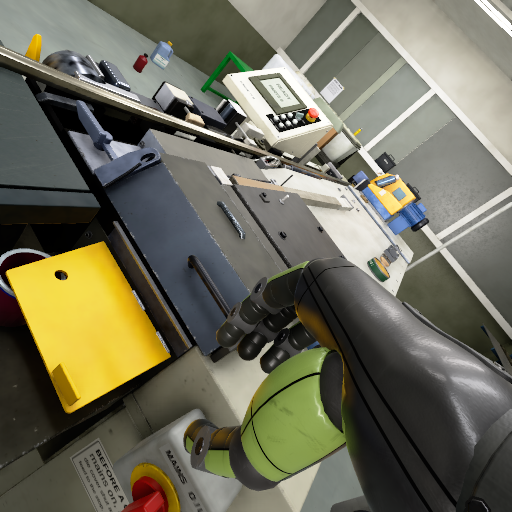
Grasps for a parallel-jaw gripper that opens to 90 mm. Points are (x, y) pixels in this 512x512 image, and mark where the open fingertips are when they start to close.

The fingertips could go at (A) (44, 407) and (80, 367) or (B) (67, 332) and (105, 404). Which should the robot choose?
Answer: A

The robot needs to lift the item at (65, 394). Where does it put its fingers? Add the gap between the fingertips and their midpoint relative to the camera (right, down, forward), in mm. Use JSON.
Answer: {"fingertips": [[48, 395], [78, 380]], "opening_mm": 27, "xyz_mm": [-167, 114, 281]}

